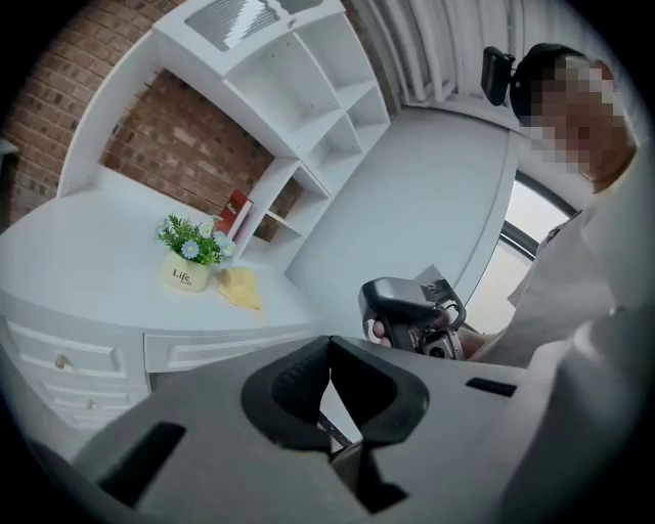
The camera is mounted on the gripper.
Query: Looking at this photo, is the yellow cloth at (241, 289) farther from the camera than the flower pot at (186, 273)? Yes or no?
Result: Yes.
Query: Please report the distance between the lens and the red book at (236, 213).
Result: Around 56.2 centimeters.
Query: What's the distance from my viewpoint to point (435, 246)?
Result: Around 76.3 centimeters.
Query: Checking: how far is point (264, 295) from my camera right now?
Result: Around 54.6 centimeters.
